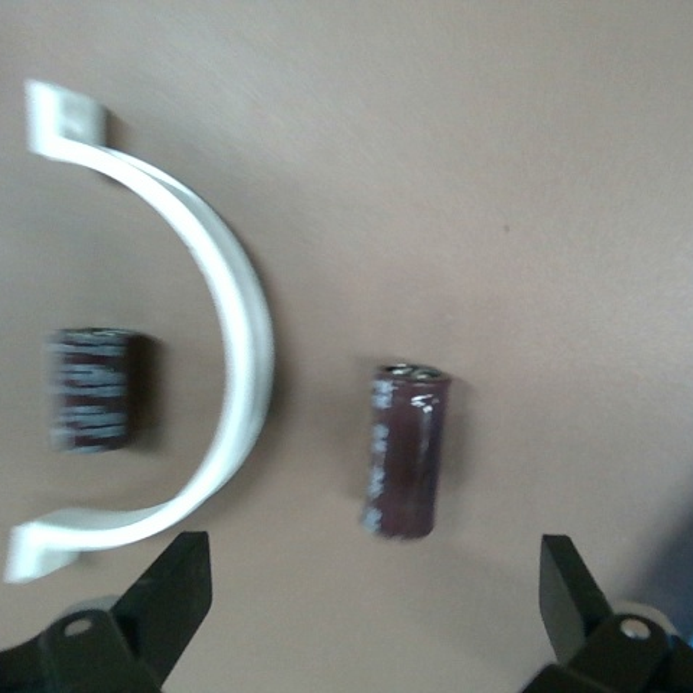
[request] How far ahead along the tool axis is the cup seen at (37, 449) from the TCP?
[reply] I can't see the cup here.
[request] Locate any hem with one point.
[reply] I can't see the hem here.
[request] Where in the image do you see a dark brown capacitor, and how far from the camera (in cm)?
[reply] (409, 449), 20.2 centimetres
